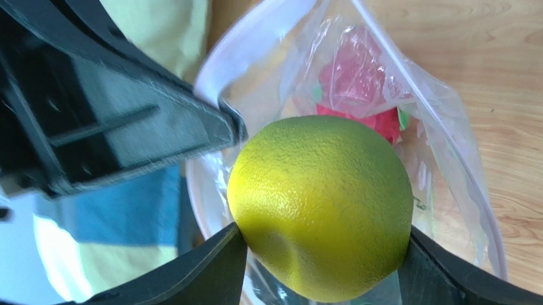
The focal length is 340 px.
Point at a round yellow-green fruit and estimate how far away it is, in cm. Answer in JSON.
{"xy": [320, 195], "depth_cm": 11.2}
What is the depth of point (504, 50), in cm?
30.5
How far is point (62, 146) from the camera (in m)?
0.148
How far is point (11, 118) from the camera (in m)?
0.148
